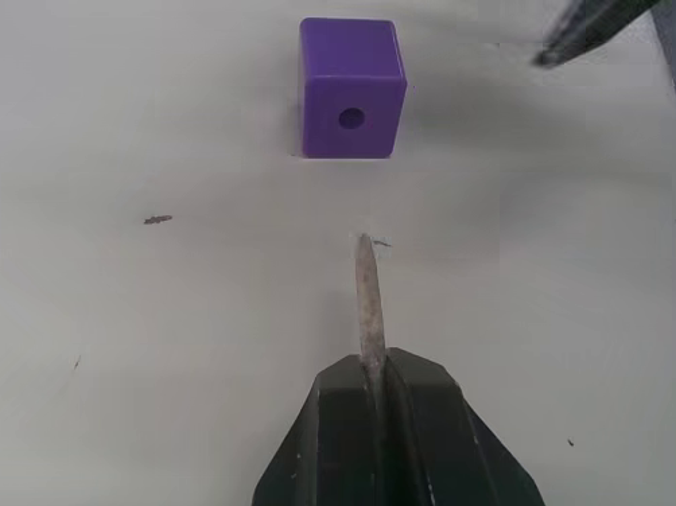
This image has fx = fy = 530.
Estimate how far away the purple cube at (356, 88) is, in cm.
14.8
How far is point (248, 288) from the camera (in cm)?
13.7
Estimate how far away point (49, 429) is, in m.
0.11
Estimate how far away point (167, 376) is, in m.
0.12
